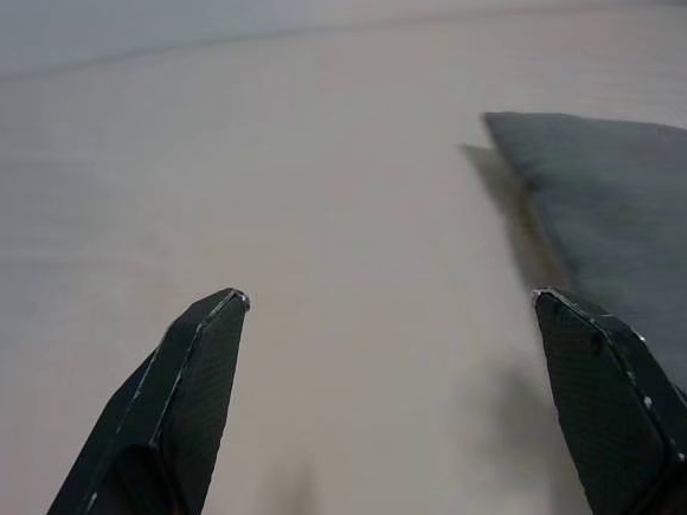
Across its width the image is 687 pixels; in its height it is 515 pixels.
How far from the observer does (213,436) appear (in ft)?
0.292

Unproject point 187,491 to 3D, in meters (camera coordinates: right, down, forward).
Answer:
(-0.024, 0.037, 0.076)

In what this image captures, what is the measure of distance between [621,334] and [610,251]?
321mm

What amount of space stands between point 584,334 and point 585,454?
21mm

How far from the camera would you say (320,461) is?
33.3cm

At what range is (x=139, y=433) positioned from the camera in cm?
6.7

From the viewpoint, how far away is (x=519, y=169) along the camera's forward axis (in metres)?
0.467

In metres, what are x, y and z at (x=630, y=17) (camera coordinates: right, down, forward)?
(0.528, -0.443, 0.861)

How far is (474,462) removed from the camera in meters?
0.330

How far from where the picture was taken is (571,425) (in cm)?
9.1

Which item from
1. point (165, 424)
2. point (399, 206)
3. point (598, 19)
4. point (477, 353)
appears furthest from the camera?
point (598, 19)

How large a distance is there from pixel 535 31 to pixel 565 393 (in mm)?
882

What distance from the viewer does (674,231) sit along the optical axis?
35.5 cm

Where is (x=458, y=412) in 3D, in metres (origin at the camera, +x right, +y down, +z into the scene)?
(0.085, 0.114, 0.354)

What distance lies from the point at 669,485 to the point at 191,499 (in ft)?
0.234

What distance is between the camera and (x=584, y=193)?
402 mm

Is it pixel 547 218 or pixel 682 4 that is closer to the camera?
pixel 547 218

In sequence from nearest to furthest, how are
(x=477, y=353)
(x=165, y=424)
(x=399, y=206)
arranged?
(x=165, y=424) < (x=477, y=353) < (x=399, y=206)

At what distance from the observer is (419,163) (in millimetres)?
553

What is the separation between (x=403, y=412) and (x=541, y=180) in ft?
0.802

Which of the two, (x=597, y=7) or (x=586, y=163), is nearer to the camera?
(x=586, y=163)

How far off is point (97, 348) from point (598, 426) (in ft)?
1.342
